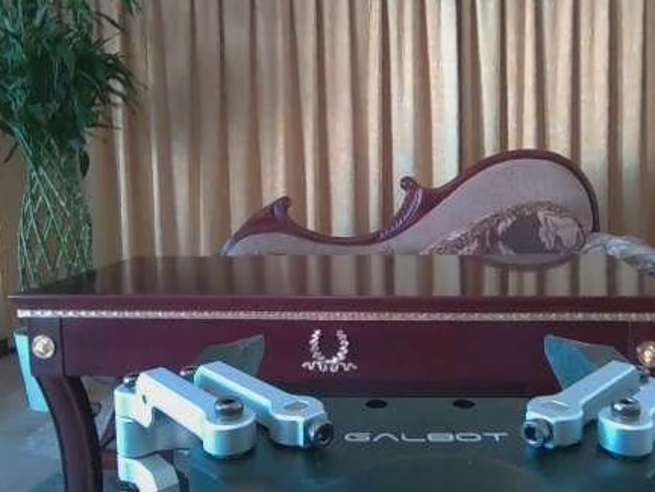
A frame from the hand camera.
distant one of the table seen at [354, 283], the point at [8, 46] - the point at [8, 46]
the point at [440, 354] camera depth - 3.3 ft
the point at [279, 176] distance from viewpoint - 10.6 ft
